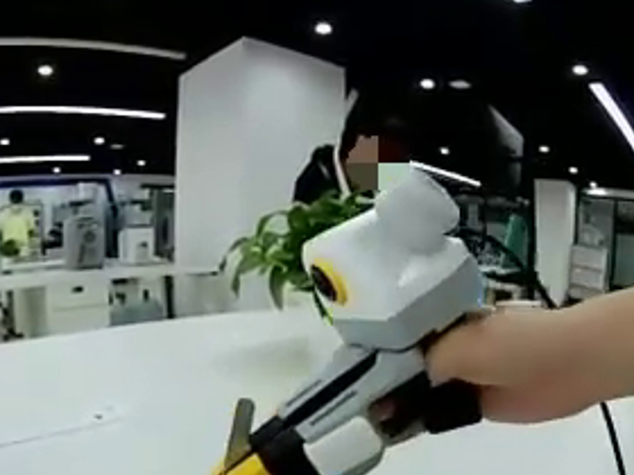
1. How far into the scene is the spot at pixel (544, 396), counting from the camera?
Approx. 206 millimeters
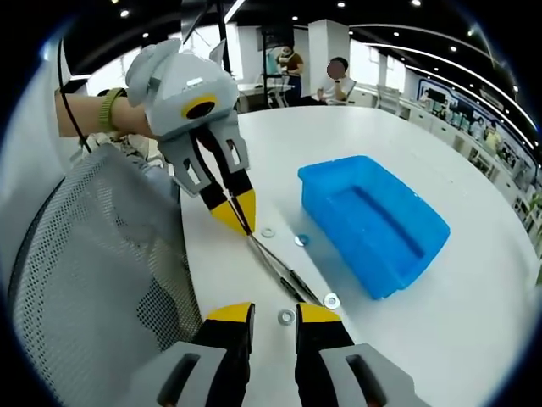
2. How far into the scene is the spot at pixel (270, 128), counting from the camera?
Approx. 467 millimeters
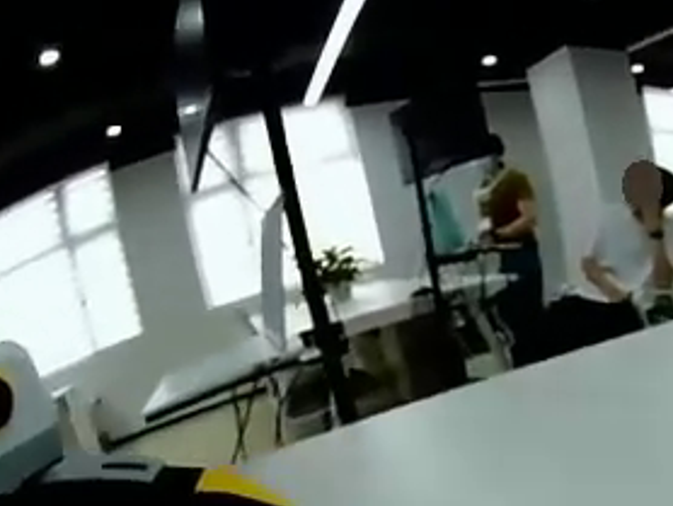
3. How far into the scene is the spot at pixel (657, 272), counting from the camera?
Approx. 1805 millimeters
